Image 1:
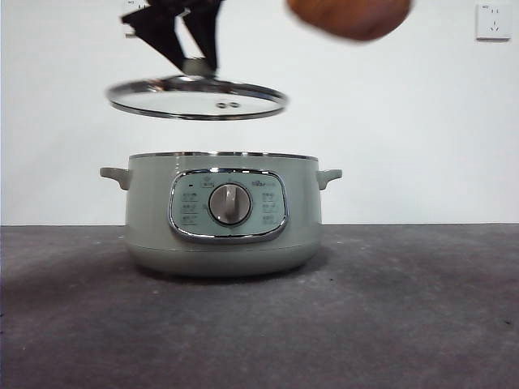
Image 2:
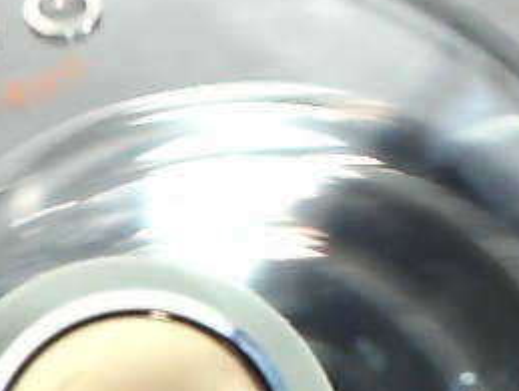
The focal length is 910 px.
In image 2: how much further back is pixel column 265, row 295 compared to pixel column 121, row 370 14.7 cm
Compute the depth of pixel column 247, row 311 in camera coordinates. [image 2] 13.0 cm
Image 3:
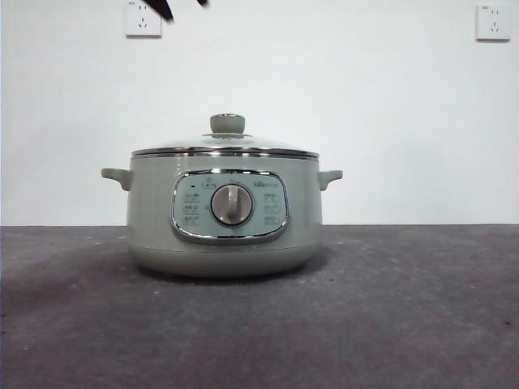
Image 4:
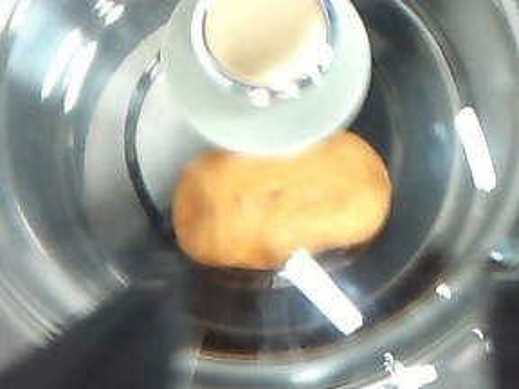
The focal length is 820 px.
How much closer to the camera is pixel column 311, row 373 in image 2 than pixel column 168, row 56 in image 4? 13.1 cm
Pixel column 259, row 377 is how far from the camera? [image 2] 11.7 cm
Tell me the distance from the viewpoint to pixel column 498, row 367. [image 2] 24.7 cm
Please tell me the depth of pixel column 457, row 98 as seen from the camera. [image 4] 37.8 cm
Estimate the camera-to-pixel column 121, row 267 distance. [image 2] 12.6 cm
